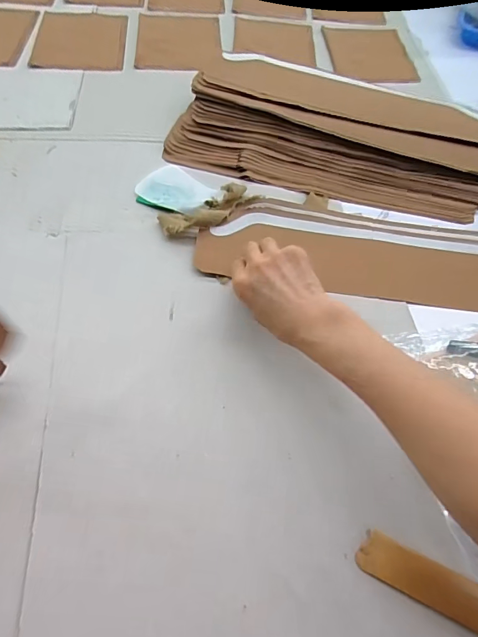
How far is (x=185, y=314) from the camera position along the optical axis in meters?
0.439

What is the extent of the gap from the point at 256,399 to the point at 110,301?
0.601 ft

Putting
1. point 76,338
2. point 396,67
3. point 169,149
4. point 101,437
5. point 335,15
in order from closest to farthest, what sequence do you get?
point 101,437 < point 76,338 < point 169,149 < point 396,67 < point 335,15

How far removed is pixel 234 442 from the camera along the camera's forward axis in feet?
1.212

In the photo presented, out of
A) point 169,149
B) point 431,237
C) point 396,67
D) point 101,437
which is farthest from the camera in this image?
point 396,67

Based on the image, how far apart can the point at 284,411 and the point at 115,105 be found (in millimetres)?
527

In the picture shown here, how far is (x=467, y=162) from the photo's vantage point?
56.7cm

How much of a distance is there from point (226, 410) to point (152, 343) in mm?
99

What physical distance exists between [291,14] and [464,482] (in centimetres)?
92.1

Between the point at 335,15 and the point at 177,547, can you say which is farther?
the point at 335,15

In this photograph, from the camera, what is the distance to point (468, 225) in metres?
0.543

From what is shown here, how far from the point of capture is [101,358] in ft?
1.330

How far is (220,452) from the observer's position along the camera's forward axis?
14.31 inches

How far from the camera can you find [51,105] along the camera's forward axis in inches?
24.84

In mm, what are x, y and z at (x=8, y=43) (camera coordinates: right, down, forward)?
(-389, -464, 722)

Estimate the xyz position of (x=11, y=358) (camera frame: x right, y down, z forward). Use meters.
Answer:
(-0.208, 0.036, 0.393)

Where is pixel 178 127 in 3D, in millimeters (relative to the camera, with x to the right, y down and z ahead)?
(-84, -265, 594)

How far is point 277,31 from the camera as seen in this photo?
0.812 metres

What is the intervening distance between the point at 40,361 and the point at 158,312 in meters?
0.119

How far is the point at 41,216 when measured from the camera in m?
0.505

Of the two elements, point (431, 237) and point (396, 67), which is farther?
point (396, 67)

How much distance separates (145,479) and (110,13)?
85.2 cm

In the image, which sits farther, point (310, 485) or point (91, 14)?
point (91, 14)
